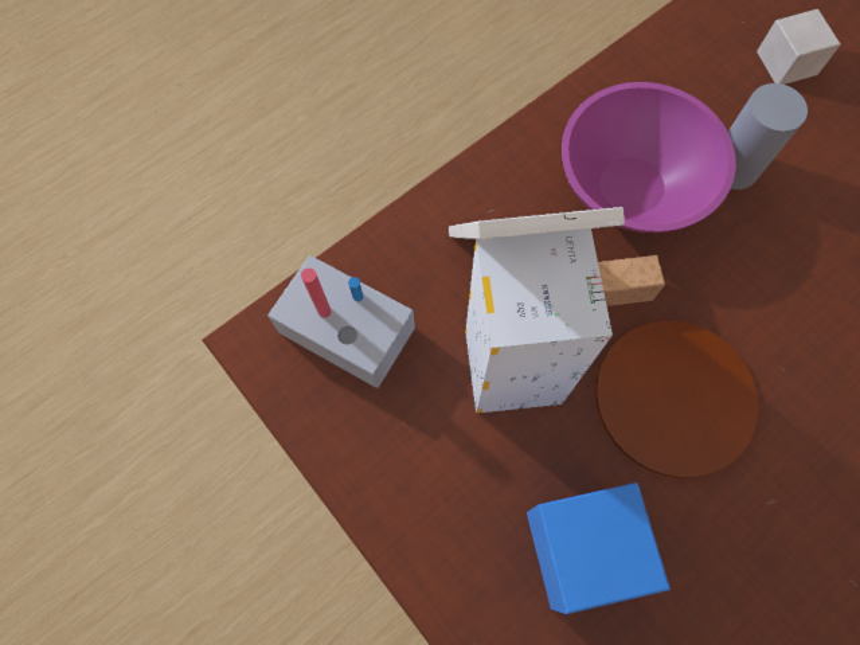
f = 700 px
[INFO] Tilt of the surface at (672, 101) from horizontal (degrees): 68
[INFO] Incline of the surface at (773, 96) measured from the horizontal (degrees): 0
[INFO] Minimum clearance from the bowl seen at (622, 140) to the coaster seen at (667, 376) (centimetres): 5
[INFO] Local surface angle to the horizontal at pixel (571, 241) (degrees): 0
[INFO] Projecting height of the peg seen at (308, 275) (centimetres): 5
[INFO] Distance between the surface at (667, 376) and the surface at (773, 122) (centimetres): 16
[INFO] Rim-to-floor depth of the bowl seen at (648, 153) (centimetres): 4
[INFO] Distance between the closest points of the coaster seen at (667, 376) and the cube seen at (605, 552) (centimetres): 2
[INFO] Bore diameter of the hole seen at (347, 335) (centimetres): 1
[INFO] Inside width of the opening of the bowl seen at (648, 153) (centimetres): 10
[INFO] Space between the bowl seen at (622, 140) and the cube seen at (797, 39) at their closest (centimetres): 8
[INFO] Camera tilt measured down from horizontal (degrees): 70
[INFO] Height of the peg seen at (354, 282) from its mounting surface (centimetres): 2
